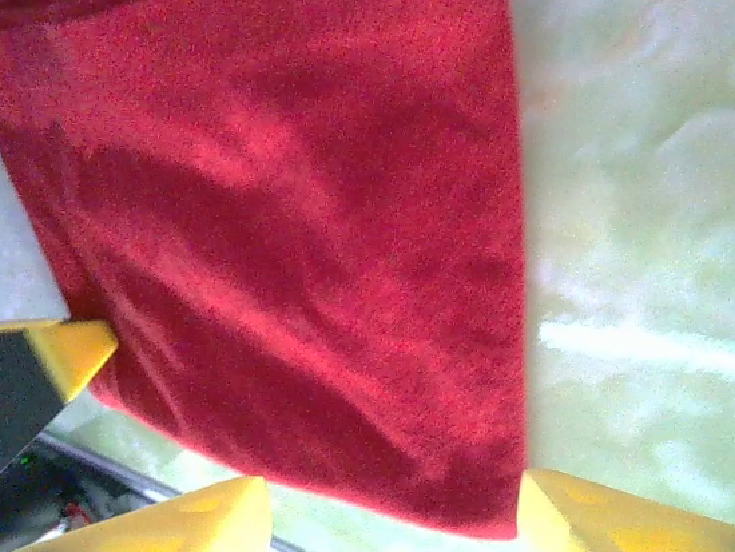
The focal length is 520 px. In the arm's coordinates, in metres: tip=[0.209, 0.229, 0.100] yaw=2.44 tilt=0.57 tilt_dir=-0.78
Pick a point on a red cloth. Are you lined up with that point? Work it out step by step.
Red cloth: pixel (263, 165)
Where the gripper would land: (543, 315)
Gap right in the picture ≈ -0.094 m
Gap up in the picture ≈ 0.043 m
Picture right, in the arm's axes = (cos(yaw), sin(yaw)) = (cos(2.44), sin(2.44)) = (-0.764, 0.645)
Picture up, in the arm's axes = (-sin(yaw), cos(yaw)) = (-0.645, -0.764)
Move = gap right × picture right + gap up × picture up = -0.094 × (-0.764, 0.645) + 0.043 × (-0.645, -0.764) = (0.044, -0.093) m
New position = tip + move = (0.209, 0.229) + (0.044, -0.093) = (0.253, 0.136) m
Distance to move = √(0.044² + (-0.093)²) = 0.103 m
Lined up (within 0.02 m)? 0.103 ≥ 0.02, so no
